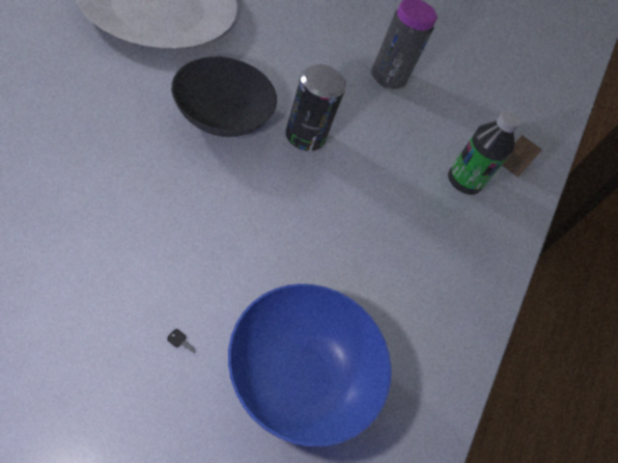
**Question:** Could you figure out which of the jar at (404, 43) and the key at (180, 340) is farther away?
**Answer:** The jar

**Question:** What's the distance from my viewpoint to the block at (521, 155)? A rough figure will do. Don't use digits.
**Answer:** Ninety-one centimetres

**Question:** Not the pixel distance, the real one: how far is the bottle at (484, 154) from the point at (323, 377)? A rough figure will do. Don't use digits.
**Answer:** Forty-one centimetres

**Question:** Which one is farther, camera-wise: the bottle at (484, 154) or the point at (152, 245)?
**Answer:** The bottle at (484, 154)

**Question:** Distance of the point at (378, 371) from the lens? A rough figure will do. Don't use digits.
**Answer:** Sixty-three centimetres

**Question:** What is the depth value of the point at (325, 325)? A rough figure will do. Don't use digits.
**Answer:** Sixty-eight centimetres

